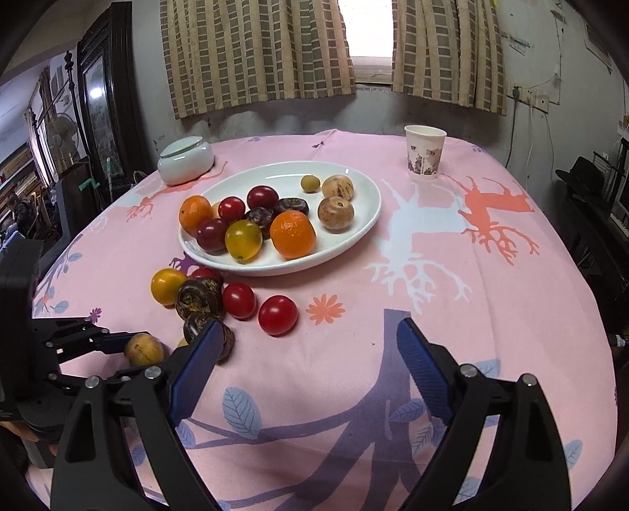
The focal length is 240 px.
Q1. Thinking about their actual sizes, which is smaller, the paper cup or the red tomato seen at x=278, y=313?
A1. red tomato

Q2. Across the image, toward the white oval plate seen at x=285, y=176, which way does the small yellow fruit seen at x=142, y=350 need to go? Left or right?
A2. right

Q3. one word, left or right: which side of the pink patterned cloth seen at x=313, y=418 is the small yellow fruit seen at x=142, y=350 on in the picture?
A3. left

Q4. If the robot picked up the small yellow fruit seen at x=142, y=350, would it need to carry it left or right to reach the red tomato seen at x=278, y=313?
A4. right

Q5. If the robot picked up the red tomato seen at x=278, y=313 and carried it to the white oval plate seen at x=285, y=176, would that object end up farther from the camera or closer to it than where it started?
A5. farther

